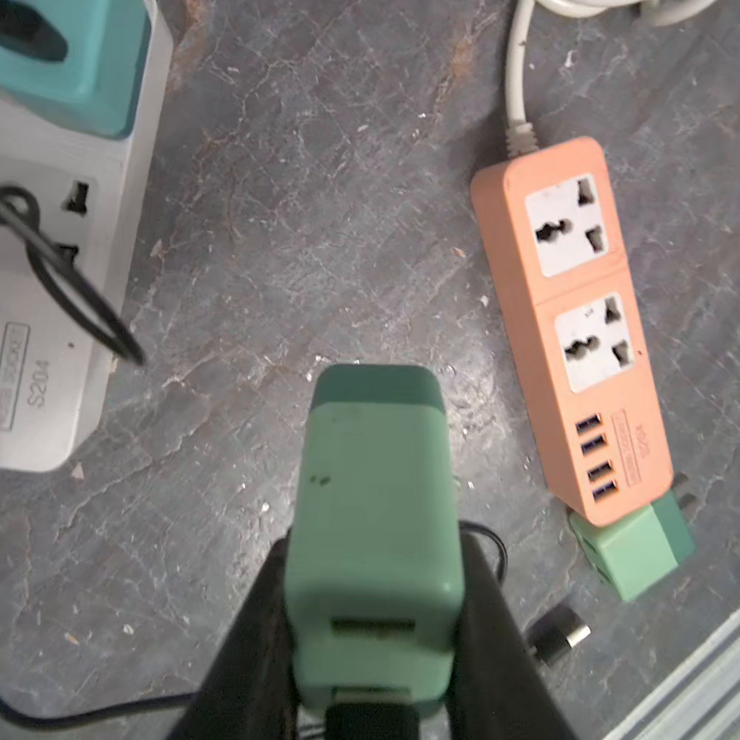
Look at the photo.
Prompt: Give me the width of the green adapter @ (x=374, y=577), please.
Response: 2.9 centimetres.

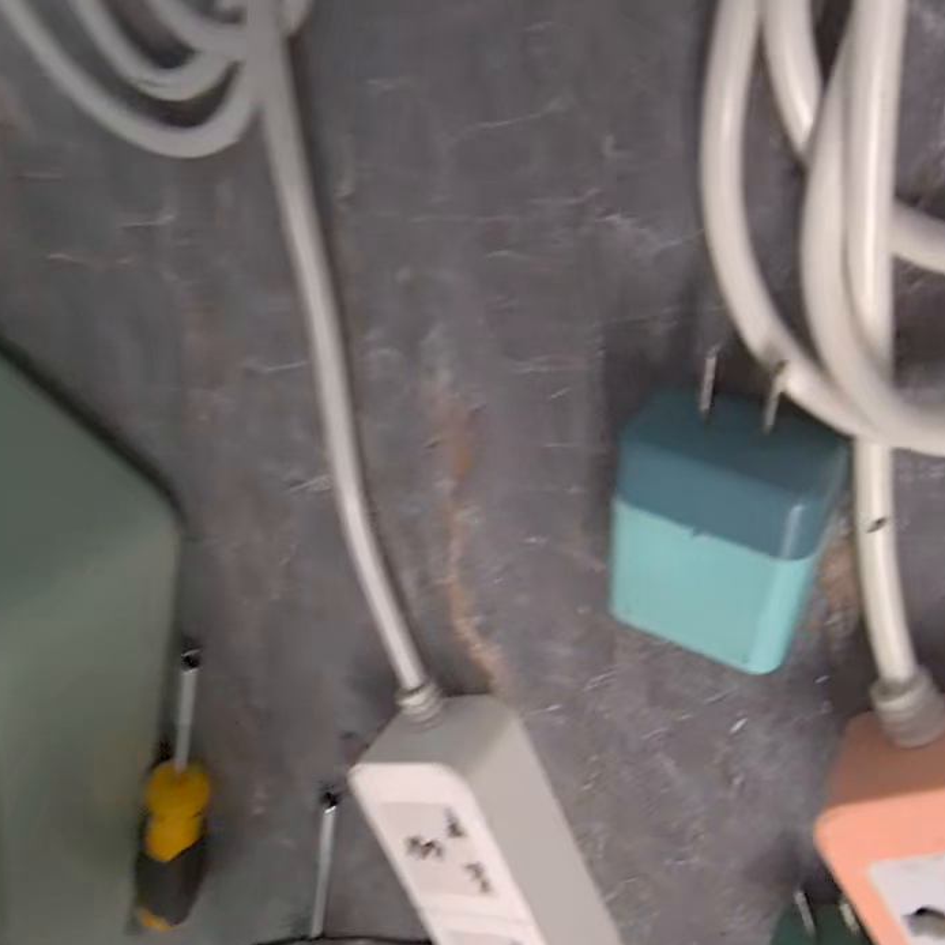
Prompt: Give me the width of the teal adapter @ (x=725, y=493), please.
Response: 4.2 centimetres.

